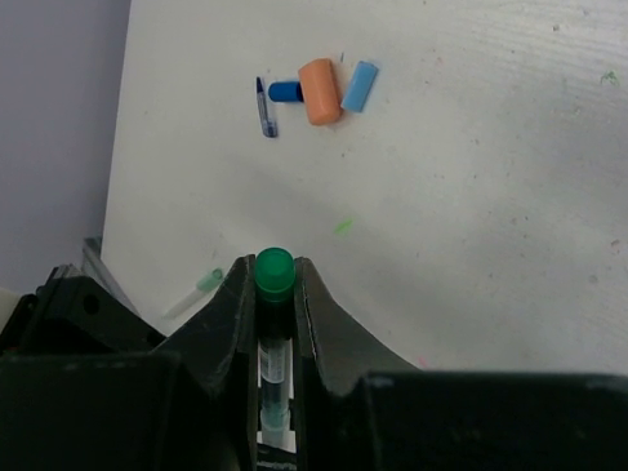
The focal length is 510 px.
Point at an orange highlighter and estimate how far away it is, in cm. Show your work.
Position in the image: (317, 83)
Endpoints: (313, 61), (326, 123)
Span in pixels = √((326 − 313)² + (123 − 61)²) = 63 px
Physical span ≈ 4.1 cm
Depth = focal length × physical span ÷ span in pixels = 510 × 4.1 ÷ 63 = 33.2 cm
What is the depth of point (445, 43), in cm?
27.3
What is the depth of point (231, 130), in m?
0.433
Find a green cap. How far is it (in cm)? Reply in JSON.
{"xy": [275, 271], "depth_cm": 11.5}
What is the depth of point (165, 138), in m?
0.528
